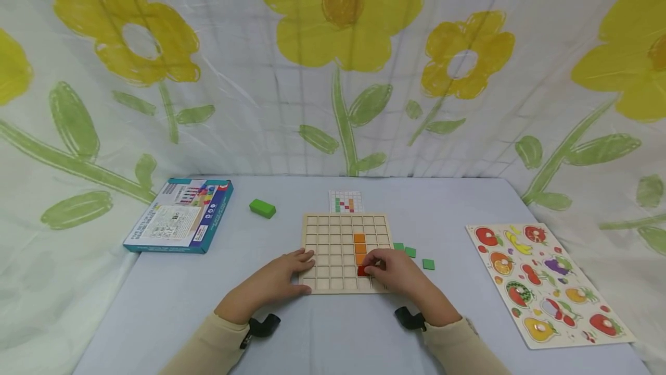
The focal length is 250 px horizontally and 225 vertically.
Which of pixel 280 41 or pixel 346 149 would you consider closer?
pixel 280 41

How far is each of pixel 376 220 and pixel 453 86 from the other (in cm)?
38.8

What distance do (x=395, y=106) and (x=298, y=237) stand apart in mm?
406

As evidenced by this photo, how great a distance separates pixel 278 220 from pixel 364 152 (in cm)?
30.1

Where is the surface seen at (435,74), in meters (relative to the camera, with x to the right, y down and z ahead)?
(0.211, -0.267, 0.524)

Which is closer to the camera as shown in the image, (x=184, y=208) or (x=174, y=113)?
(x=174, y=113)

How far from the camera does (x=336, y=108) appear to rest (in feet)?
1.869

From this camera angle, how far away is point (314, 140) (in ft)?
2.102

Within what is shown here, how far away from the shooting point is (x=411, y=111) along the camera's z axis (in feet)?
1.928

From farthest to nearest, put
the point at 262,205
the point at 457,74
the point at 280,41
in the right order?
the point at 262,205
the point at 457,74
the point at 280,41

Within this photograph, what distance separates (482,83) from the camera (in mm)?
537

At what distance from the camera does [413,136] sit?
0.659 metres

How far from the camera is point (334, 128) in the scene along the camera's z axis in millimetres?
614

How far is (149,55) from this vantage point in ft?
1.475

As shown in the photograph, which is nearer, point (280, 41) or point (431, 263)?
point (280, 41)

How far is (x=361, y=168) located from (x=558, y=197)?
1.689 feet

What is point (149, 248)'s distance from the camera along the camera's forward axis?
54.3cm

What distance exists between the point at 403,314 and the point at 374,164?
1.354 ft

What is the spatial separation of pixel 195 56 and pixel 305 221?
44.5 centimetres

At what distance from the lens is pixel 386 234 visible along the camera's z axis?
0.620 metres

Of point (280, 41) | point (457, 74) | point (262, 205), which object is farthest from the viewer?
point (262, 205)

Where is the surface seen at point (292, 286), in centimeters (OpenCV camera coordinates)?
(-8.4, 20.8, 46.9)

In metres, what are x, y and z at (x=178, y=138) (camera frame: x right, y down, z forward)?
(-0.378, -0.130, 0.587)
